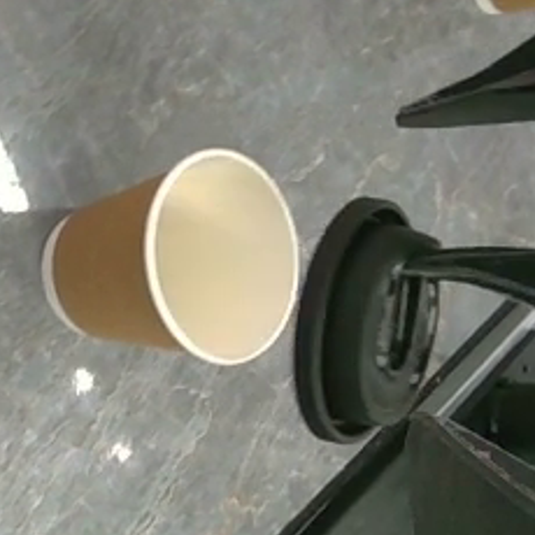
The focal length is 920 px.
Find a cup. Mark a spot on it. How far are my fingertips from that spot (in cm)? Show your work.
Where the fingertips would meet: pixel (142, 436), depth ≈ 14.9 cm
Cup: pixel (182, 261), depth ≈ 41.4 cm
Forward = object depth - fingertip depth = 41.4 - 14.9 = 26.5 cm
Right of the fingertips ≈ 1.5 cm
Down from the fingertips ≈ -4.6 cm
Straight-line distance = sqrt(forward^2 + right^2 + down^2) = sqrt(26.5^2 + 1.5^2 + (-4.6)^2) = 26.9 cm
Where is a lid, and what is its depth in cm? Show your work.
Pixel: (364, 329)
Edge pixels: (366, 198), (366, 433)
Apparent size = 433 - 198 = 235 px
True size ≈ 8.1 cm
Distance = focal length * true size / apparent size = 920 * 8.1 / 235 = 31.7 cm
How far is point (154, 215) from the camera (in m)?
0.350
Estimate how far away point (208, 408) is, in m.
0.497
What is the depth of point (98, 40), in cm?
45.4
